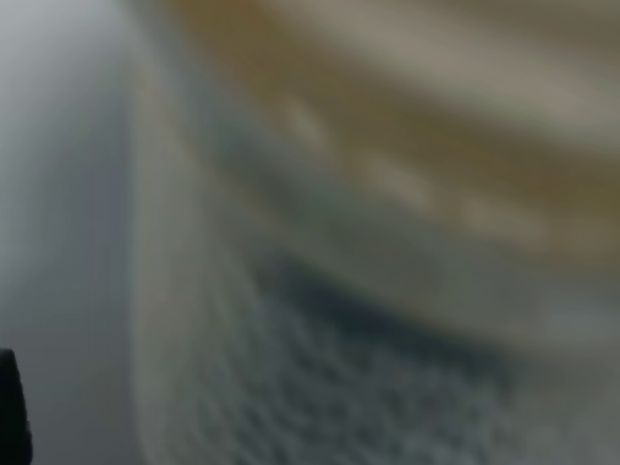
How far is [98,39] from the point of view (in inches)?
7.89

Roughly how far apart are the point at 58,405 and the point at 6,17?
0.108 meters

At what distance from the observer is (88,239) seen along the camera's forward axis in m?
0.176

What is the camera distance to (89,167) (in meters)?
0.184

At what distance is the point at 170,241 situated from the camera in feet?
0.584

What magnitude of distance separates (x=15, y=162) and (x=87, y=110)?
0.072 feet

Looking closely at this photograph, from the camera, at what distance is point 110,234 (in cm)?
17.7

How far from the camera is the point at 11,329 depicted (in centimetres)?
16.6

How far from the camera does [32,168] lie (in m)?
0.183

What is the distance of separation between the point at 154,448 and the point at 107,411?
0.043 ft

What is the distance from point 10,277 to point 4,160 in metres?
0.031

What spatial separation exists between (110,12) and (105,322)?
0.293 feet

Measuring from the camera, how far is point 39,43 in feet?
0.653

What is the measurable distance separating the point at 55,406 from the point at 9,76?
8.9 centimetres

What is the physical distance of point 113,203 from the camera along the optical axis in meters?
0.180

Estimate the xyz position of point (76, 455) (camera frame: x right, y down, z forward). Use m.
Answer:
(-0.049, 0.047, 0.155)

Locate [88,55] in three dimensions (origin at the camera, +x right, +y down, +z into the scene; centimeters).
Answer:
(-5.9, -4.7, 19.8)

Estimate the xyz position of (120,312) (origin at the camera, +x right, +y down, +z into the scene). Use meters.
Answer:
(-0.043, 0.018, 0.169)
